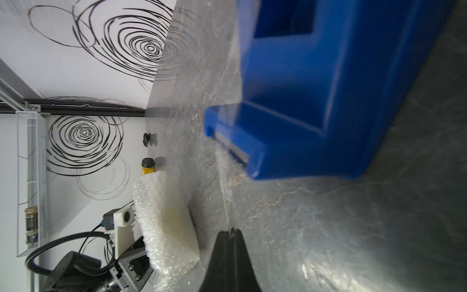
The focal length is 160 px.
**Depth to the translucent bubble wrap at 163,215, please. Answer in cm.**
24.3 centimeters

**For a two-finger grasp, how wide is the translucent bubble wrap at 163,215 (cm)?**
7.5 centimeters

